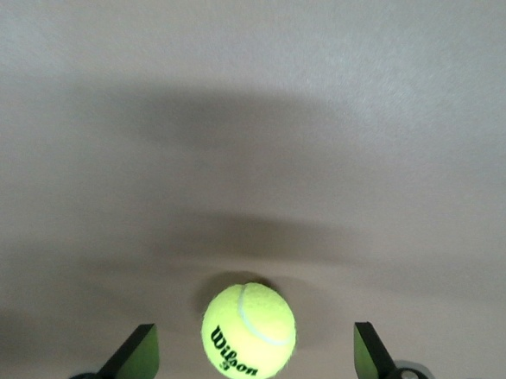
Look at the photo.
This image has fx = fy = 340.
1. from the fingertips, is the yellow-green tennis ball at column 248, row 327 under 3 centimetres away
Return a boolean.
false
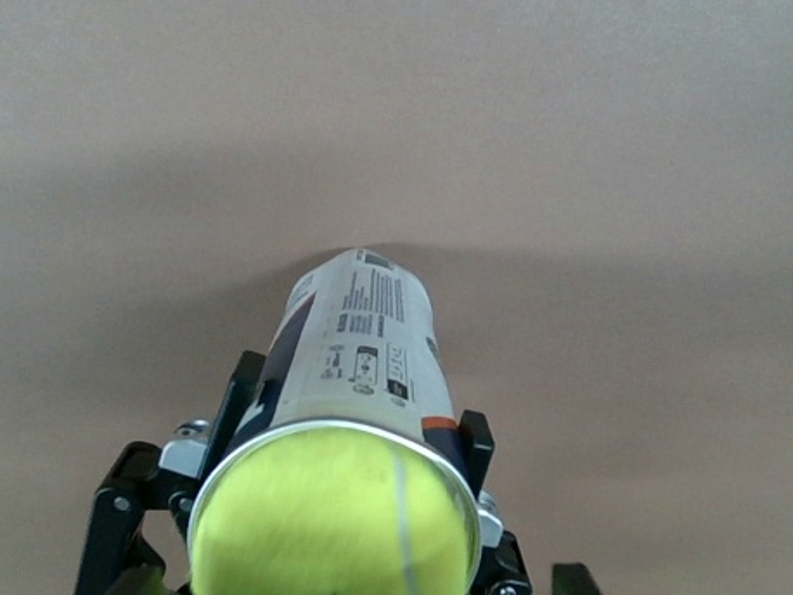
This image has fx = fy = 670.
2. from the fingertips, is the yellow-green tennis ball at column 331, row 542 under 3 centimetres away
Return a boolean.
true
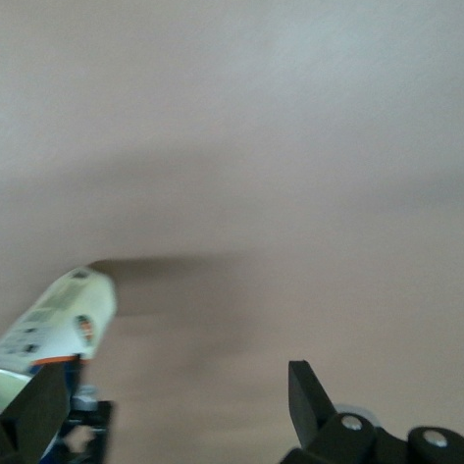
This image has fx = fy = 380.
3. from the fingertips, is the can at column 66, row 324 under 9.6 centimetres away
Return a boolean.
false
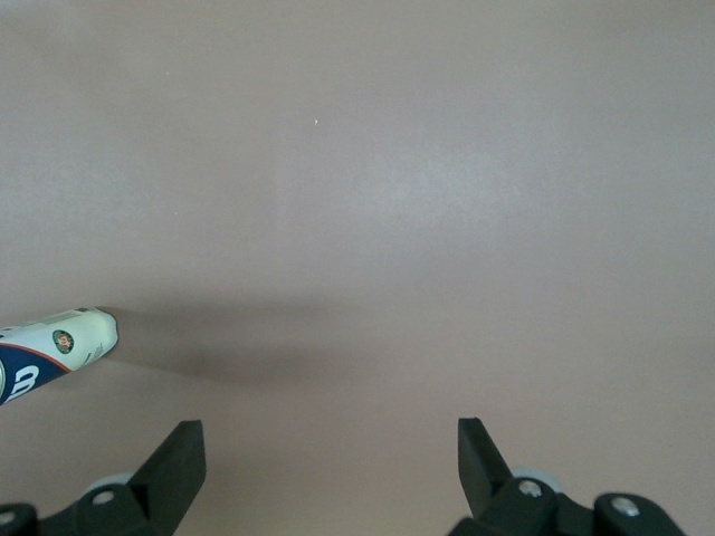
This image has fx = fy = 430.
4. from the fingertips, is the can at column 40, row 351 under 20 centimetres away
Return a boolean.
false
